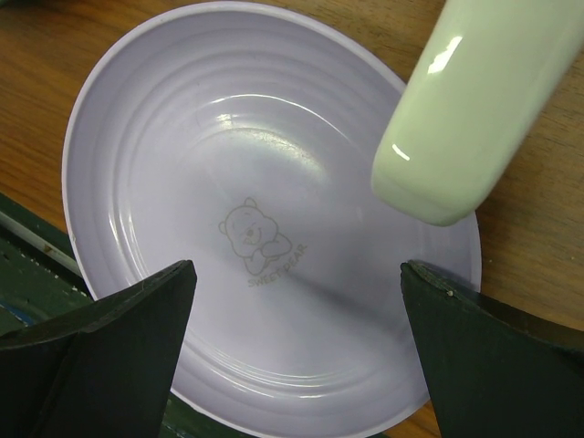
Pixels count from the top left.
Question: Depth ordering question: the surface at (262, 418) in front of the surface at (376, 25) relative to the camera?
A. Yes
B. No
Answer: B

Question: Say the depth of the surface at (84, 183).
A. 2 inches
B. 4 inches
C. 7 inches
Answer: C

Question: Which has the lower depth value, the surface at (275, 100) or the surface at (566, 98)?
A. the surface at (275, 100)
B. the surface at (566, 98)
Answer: B

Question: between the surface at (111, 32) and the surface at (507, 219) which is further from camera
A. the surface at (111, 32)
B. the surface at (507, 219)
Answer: A

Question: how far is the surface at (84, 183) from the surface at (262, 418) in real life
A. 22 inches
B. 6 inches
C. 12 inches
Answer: B

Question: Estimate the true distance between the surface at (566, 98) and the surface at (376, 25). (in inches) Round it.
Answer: 3 inches

